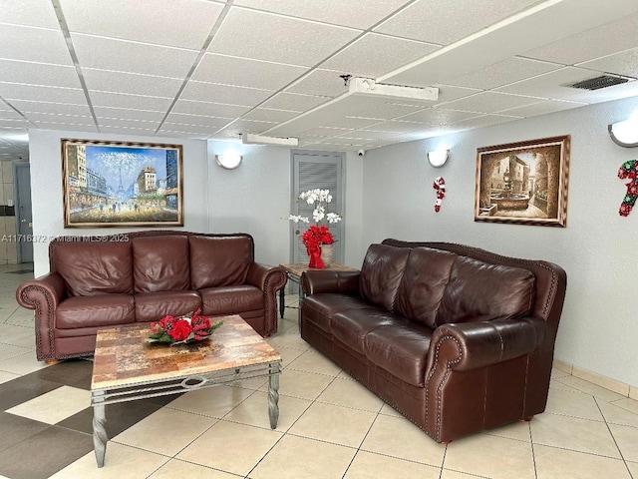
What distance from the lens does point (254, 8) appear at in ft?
5.73

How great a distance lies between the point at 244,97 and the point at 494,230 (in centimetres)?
255

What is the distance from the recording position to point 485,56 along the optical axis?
2.16 m

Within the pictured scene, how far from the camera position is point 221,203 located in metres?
5.64

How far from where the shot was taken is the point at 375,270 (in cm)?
402

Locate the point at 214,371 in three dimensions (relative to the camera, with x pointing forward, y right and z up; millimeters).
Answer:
(2451, -574, -728)

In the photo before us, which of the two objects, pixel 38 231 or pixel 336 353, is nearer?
pixel 336 353

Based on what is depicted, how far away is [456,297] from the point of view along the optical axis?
312 cm

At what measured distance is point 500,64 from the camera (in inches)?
94.1

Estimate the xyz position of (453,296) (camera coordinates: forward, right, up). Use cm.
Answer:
(315, 95, -41)

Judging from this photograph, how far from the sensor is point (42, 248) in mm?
4824

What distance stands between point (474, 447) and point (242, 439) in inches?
50.8

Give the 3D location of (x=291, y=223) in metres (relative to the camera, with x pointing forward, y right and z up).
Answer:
(6.14, -0.38, 0.23)

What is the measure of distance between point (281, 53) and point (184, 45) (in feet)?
1.54

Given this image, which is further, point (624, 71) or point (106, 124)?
point (106, 124)

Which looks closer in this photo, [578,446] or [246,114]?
[578,446]

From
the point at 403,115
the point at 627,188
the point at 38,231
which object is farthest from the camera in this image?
the point at 38,231

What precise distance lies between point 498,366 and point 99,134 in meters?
4.63

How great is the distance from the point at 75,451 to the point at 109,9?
2172 mm

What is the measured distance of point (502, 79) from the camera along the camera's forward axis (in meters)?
2.66

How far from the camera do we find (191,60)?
2.37m

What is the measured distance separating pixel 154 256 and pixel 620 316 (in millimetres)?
4006

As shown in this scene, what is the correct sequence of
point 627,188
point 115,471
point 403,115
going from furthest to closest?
1. point 403,115
2. point 627,188
3. point 115,471
